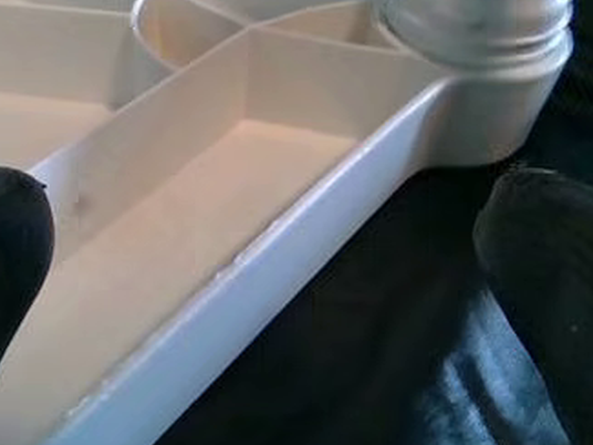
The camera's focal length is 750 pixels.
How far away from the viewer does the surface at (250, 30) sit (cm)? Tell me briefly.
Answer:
The surface at (250, 30) lies at roughly 22.1 centimetres from the camera.
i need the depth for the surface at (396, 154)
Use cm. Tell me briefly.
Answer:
The z-distance from the camera to the surface at (396, 154) is 20.8 centimetres.
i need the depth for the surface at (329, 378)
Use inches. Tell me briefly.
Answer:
In this image, the depth of the surface at (329, 378) is roughly 7.3 inches.
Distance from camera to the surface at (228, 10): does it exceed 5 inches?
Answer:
Yes
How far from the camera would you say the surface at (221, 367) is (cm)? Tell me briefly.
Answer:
In this image, the depth of the surface at (221, 367) is roughly 17.7 centimetres.
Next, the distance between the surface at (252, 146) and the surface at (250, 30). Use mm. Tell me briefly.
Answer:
The distance from the surface at (252, 146) to the surface at (250, 30) is 35 millimetres.
